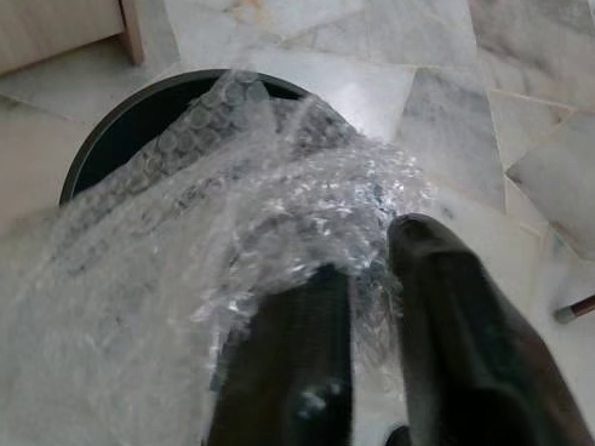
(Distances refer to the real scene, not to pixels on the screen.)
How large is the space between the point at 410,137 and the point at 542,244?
29.4 cm

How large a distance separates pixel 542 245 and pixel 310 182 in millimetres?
841

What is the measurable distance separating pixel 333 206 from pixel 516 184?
0.843m

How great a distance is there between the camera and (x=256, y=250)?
89mm

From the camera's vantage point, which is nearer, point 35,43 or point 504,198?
point 35,43

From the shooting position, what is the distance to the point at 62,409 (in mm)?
625

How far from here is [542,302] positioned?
0.804 m

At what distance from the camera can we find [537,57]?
0.929 m

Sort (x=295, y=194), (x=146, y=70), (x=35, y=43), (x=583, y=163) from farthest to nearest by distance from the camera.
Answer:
(x=583, y=163) > (x=146, y=70) > (x=35, y=43) > (x=295, y=194)

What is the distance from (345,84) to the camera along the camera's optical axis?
82.4 cm

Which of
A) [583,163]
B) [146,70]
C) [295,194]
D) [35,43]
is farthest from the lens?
[583,163]

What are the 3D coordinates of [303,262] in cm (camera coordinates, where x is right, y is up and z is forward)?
(0.1, -0.7, 8.3)

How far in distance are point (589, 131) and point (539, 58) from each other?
6.75 inches

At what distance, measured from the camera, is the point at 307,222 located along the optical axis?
0.310 feet

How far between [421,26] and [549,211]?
0.409m

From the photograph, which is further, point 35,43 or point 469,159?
point 469,159

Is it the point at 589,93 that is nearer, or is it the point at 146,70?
the point at 146,70

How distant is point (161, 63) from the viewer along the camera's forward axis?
0.763 metres

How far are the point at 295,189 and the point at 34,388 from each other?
643 mm

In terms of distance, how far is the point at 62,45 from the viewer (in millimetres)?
639

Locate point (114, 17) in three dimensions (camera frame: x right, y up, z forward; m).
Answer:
(-0.235, 0.264, 0.640)

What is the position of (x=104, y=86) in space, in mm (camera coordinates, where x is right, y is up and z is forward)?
(-284, 202, 744)

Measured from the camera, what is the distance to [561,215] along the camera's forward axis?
2.799 ft
